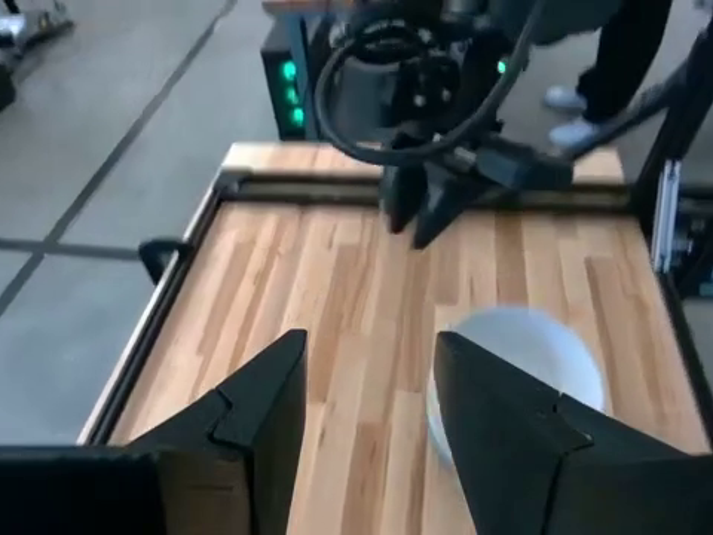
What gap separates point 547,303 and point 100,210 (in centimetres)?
222.3

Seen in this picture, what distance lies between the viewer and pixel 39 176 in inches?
99.00

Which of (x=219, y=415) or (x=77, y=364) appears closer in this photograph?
(x=219, y=415)

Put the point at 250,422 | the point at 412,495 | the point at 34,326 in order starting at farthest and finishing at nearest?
the point at 34,326 → the point at 412,495 → the point at 250,422

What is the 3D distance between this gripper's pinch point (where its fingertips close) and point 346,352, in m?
0.579

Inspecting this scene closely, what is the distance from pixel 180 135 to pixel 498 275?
2.393 metres

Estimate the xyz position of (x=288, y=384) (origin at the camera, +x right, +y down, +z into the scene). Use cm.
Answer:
(-1.1, 1.9, 7.9)

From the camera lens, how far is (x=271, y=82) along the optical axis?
2262 mm

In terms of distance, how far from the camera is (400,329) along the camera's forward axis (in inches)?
27.50

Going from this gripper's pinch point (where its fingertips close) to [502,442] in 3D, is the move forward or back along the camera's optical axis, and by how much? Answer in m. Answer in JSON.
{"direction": "back", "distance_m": 0.034}

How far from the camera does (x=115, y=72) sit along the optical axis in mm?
3268

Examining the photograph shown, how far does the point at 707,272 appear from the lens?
0.851 meters

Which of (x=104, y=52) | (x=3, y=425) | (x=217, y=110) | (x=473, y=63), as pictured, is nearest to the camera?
(x=473, y=63)

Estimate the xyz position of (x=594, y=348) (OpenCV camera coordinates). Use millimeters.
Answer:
(320, 109, 657)

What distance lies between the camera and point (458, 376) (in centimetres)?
9.2

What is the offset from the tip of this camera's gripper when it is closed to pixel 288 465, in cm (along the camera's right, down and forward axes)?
(-1.7, 1.4, -2.8)

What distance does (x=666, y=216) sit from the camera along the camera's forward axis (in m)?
0.729

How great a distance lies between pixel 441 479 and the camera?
559 mm

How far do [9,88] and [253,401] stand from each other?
393.2 centimetres

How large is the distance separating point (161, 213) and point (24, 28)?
258.4cm

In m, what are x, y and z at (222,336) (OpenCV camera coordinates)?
(-0.202, 0.103, 0.711)

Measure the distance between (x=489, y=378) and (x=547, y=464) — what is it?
20 millimetres

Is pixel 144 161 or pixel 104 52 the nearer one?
pixel 144 161

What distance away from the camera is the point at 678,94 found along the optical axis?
645 mm

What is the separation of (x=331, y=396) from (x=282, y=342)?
56.3cm

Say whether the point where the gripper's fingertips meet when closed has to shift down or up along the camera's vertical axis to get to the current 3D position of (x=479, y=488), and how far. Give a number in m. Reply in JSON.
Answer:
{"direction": "down", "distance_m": 0.019}
